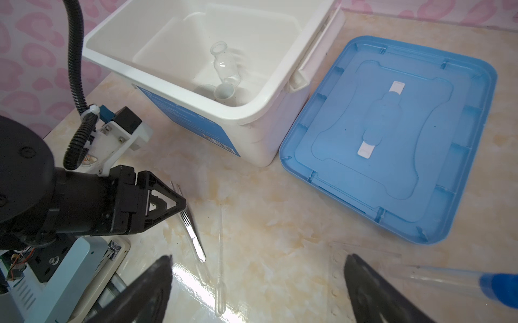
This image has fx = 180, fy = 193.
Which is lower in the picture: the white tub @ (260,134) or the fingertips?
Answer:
the fingertips
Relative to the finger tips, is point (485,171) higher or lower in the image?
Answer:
higher
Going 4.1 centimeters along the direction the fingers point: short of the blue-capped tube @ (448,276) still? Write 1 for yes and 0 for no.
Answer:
1
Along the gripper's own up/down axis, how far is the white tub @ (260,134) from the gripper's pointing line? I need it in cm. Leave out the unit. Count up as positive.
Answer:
1.5
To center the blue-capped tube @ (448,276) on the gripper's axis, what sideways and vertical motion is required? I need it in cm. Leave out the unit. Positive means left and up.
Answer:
(-23.5, -12.9)
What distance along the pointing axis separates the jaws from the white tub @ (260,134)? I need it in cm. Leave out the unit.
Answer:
15.3
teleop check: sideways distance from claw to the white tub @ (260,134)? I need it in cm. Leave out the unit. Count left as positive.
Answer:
-0.7
